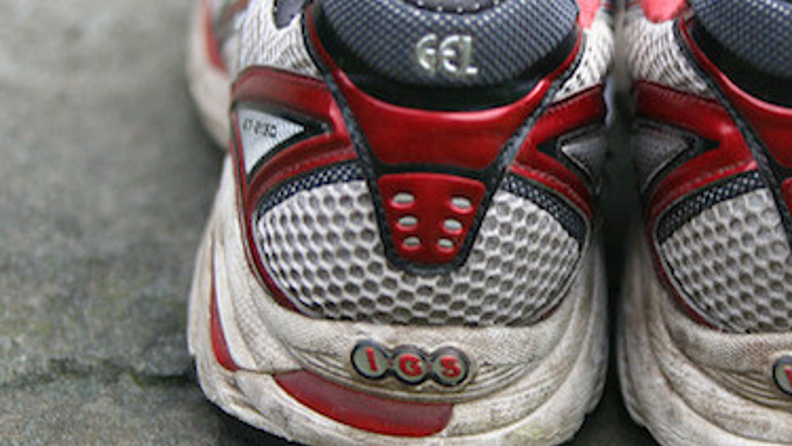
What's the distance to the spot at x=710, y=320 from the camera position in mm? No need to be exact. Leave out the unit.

342

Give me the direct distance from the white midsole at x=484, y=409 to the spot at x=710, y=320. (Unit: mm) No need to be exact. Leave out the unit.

49

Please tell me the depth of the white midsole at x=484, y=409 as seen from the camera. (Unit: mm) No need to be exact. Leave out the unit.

338

